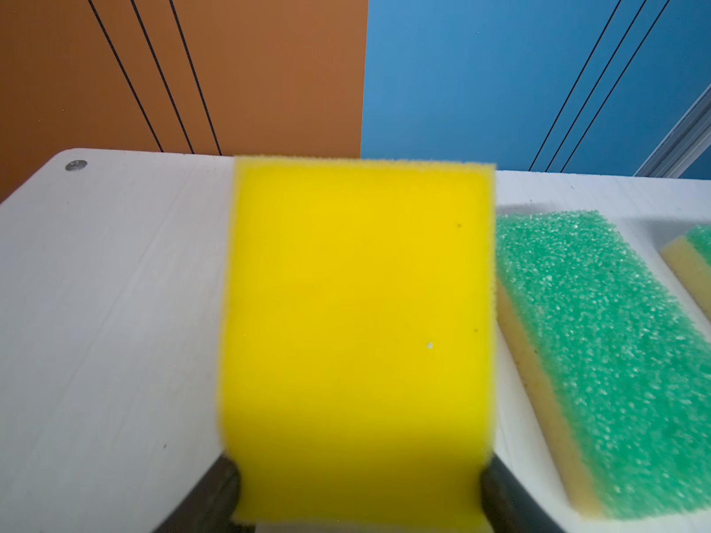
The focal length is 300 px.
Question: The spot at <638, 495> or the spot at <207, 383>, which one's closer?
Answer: spot at <638, 495>

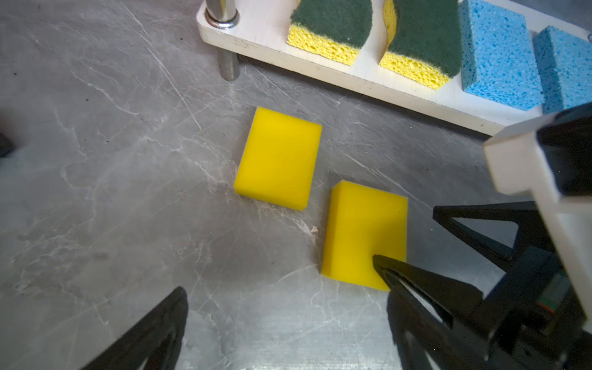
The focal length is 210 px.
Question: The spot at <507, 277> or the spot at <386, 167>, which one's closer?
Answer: spot at <507, 277>

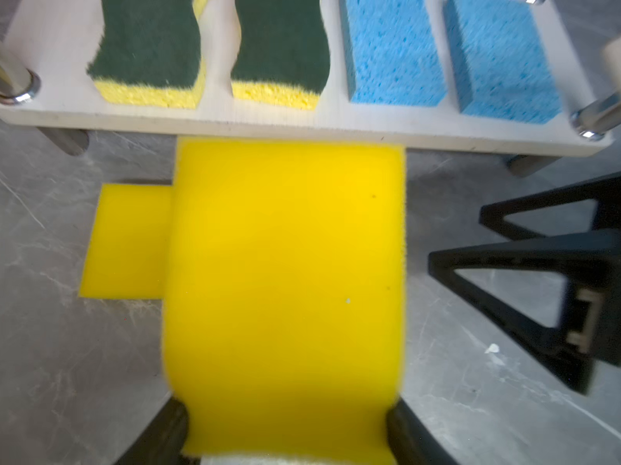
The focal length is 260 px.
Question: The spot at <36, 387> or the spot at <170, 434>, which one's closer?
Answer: spot at <170, 434>

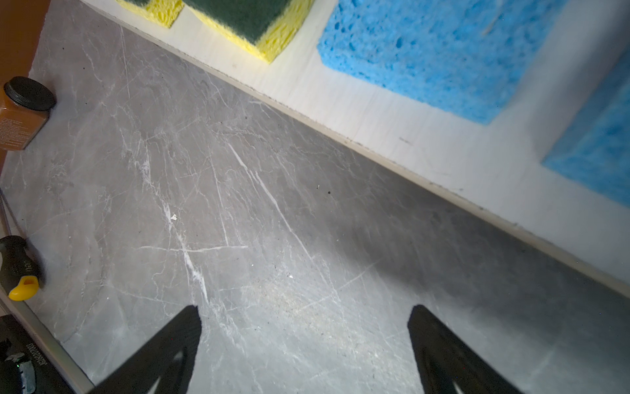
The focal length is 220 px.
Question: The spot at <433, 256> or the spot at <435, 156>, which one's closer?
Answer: spot at <435, 156>

